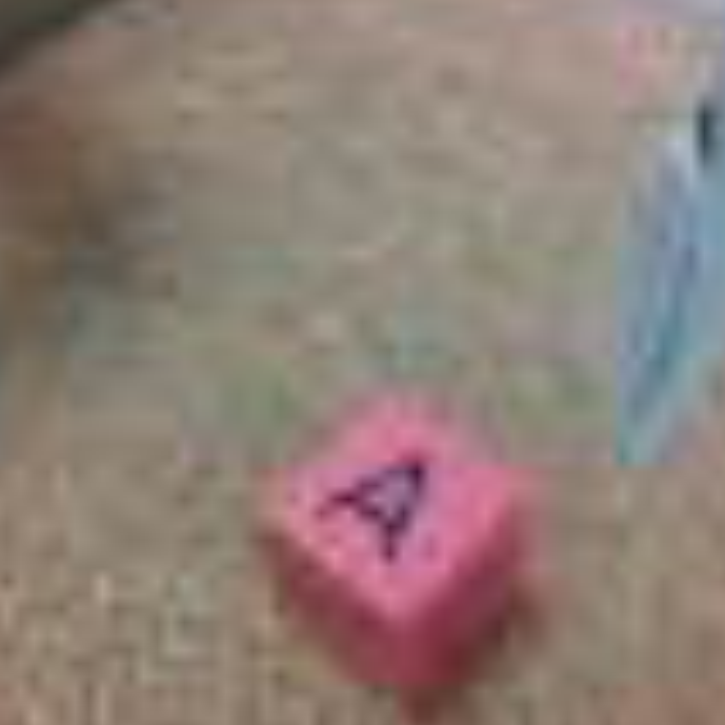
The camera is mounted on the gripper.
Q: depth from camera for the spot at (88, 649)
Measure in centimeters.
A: 27.7 centimeters
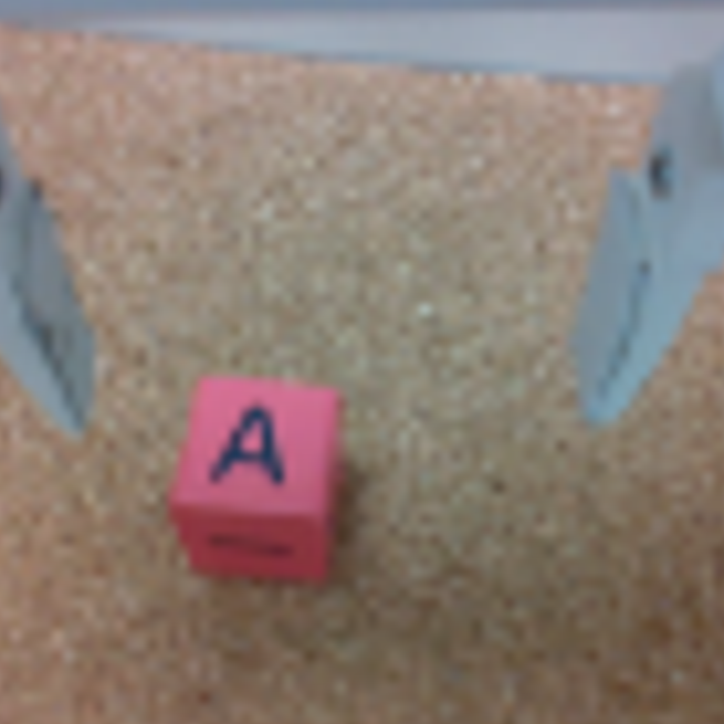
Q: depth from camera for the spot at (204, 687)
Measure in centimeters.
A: 25.8 centimeters
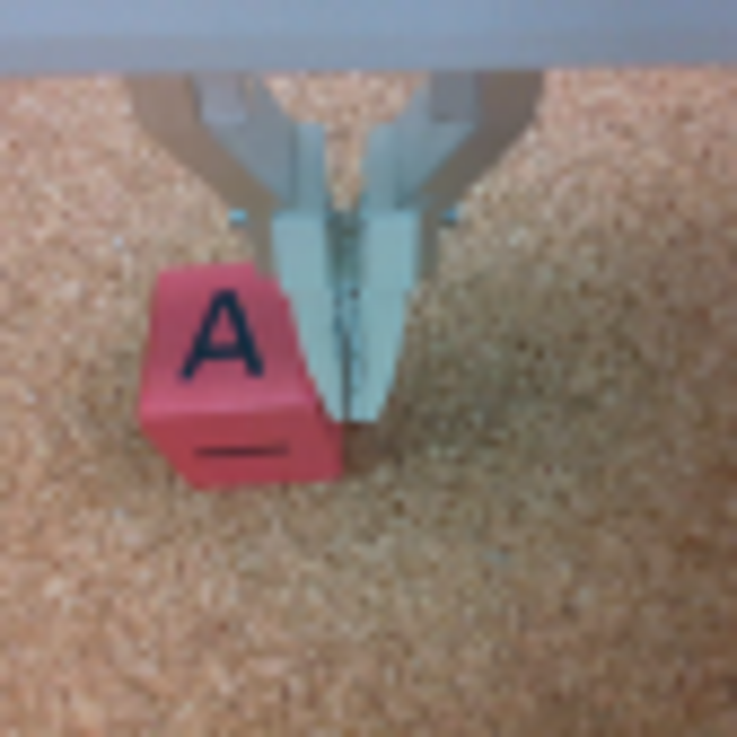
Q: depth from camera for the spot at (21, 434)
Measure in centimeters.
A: 22.1 centimeters
